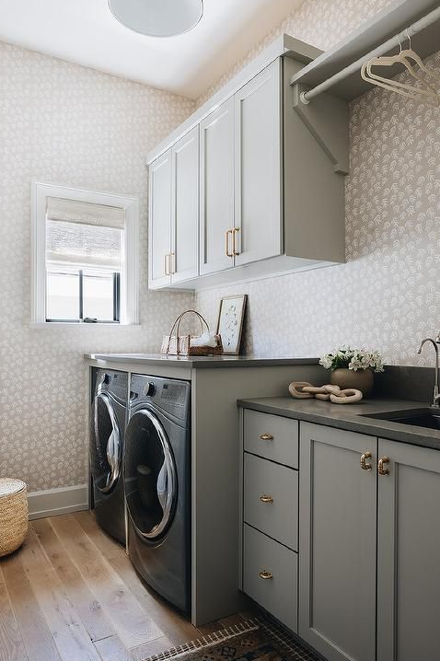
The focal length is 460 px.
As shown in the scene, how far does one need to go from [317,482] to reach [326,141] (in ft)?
4.99

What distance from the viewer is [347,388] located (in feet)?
6.38

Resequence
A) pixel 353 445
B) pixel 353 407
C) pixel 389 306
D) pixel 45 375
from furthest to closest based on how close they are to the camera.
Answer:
pixel 45 375
pixel 389 306
pixel 353 407
pixel 353 445

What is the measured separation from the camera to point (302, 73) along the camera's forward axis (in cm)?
198

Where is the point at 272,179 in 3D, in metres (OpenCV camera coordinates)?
(0.23, -0.68, 2.08)

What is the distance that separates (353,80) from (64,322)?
7.28 feet

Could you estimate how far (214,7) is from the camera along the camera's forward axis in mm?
2570

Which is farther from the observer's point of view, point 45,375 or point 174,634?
point 45,375

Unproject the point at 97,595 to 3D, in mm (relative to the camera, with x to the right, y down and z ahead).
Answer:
(-534, 1151, 2005)

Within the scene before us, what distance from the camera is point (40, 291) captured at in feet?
9.74

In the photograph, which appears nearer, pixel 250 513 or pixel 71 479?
pixel 250 513

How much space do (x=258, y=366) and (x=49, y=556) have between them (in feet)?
4.99

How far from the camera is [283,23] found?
268cm

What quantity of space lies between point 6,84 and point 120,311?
160cm

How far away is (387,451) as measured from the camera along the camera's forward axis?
125cm

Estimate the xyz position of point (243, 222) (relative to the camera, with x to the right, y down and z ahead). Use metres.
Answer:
(0.12, -0.53, 2.28)

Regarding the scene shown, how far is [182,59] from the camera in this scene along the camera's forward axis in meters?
3.06

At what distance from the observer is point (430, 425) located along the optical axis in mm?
1717

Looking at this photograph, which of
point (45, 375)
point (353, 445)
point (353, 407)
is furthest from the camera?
point (45, 375)

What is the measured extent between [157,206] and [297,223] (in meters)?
1.45

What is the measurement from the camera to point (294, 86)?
2059 millimetres

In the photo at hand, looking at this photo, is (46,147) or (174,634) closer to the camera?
(174,634)

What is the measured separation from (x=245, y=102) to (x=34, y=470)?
2.50 metres
